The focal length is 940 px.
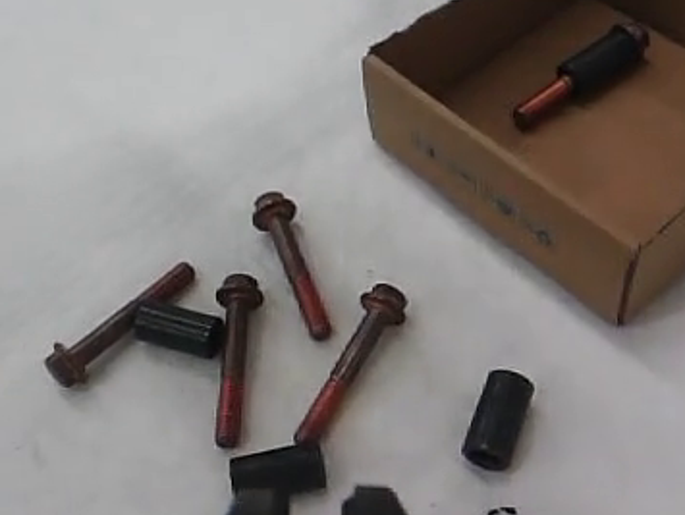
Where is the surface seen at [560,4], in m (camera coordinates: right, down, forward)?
(0.109, -0.127, 0.484)

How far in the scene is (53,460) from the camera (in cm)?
36.7

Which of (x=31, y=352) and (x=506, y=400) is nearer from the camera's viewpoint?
(x=506, y=400)

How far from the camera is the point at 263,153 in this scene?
451 mm

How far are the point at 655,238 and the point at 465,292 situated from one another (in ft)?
0.269

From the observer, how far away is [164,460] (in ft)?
1.185

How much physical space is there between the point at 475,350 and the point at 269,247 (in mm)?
104

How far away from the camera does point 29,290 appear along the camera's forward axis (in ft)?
1.373

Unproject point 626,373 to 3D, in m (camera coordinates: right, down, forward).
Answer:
(0.108, 0.044, 0.362)

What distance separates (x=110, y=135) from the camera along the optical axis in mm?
471

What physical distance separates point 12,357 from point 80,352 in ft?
0.124

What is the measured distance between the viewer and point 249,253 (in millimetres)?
416

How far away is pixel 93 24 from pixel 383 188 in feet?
0.677

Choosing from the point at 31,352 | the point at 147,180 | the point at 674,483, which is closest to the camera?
the point at 674,483

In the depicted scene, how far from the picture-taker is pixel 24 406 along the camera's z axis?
38.3cm

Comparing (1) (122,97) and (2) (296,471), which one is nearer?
(2) (296,471)

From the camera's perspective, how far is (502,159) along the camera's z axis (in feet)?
1.208

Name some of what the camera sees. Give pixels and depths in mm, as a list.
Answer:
- open brown cardboard box [498,189]: 383 mm
